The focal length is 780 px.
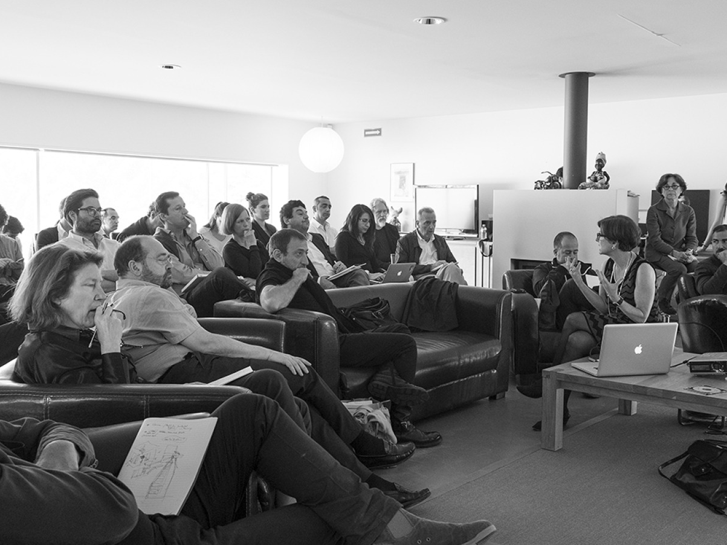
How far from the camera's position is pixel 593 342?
4767 millimetres

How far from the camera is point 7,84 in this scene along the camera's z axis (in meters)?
8.68

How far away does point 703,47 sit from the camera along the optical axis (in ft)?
20.1

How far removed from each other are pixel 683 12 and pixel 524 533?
375 centimetres

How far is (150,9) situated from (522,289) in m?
3.29

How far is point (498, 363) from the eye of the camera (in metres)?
4.92

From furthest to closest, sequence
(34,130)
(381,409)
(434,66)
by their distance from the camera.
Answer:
(34,130) → (434,66) → (381,409)

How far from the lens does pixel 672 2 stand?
15.8ft

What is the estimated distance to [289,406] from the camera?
8.83 ft

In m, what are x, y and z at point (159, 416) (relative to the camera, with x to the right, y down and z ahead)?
(-0.62, 0.44, 2.42)

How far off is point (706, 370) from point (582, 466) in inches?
30.1

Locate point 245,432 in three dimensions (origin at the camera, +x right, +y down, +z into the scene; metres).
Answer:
(-0.32, 0.43, 2.13)

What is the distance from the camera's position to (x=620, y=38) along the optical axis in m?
5.88

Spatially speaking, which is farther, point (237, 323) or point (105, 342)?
point (237, 323)

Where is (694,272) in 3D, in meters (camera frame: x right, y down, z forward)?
(2.49, 0.00, 5.76)

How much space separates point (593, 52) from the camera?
6463 mm

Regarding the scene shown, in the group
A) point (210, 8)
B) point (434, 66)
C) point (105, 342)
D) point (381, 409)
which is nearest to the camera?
point (105, 342)

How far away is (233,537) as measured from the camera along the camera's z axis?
1.86 meters

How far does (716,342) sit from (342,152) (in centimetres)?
558

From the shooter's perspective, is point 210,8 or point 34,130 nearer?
point 210,8

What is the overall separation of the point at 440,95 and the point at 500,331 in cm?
488

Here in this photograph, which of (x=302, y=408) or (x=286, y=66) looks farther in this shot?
(x=286, y=66)

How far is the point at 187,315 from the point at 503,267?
5719 millimetres
